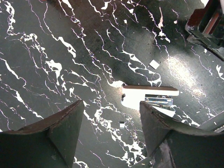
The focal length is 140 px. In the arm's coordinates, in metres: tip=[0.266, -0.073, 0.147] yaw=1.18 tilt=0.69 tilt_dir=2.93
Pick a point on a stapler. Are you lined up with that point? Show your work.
Stapler: at (148, 95)
Going straight down, the gripper lands at: (120, 82)
Error right in the image ≈ 0.056 m
Error up in the image ≈ -0.019 m
Image right, in the arm's axes = (cos(yaw), sin(yaw)) = (cos(1.18), sin(1.18)) = (0.381, 0.925)
Image up, in the arm's axes = (-sin(yaw), cos(yaw)) = (-0.925, 0.381)
Move = error right × image right + error up × image up = 0.056 × (0.381, 0.925) + (-0.019) × (-0.925, 0.381) = (0.039, 0.045) m
Target = tip + move = (0.266, -0.073) + (0.039, 0.045) = (0.305, -0.028) m
Distance to move = √(0.039² + 0.045²) = 0.060 m
Lined up (within 0.02 m)? 0.060 ≥ 0.02, so no
